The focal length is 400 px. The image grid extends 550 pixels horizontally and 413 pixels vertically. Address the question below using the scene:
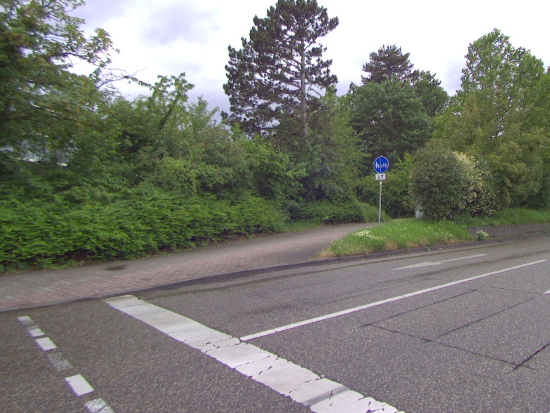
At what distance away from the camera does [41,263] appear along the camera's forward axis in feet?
29.8

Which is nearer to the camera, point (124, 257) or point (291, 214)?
point (124, 257)

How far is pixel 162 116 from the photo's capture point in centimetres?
1605

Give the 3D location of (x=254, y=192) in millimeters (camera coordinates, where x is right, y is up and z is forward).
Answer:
(-848, 587, 17255)

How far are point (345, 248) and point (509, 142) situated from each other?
38.9 feet

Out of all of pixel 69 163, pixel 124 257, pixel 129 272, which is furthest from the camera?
pixel 69 163

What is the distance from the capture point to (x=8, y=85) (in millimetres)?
9619

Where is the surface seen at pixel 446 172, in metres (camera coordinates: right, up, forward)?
(6.87, 1.31, 15.50)

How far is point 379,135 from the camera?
43.2m

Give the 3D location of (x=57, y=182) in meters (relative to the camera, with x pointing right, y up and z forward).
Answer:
(-5.45, 0.59, 10.58)

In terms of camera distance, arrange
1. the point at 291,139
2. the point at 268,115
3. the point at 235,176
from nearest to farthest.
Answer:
the point at 235,176 → the point at 291,139 → the point at 268,115

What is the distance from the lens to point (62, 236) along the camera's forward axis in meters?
9.38

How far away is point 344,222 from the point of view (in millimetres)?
24295

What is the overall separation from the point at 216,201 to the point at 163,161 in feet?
7.03

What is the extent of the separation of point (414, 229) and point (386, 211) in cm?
1919

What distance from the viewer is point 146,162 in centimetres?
1422

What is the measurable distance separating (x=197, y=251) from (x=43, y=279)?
4.72 m

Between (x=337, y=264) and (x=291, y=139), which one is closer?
(x=337, y=264)

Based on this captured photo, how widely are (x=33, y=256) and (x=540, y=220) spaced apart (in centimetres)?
2275

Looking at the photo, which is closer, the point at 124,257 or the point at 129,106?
the point at 124,257

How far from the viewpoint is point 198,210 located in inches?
510

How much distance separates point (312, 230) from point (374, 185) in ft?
49.5

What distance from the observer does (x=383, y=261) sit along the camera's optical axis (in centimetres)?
1011
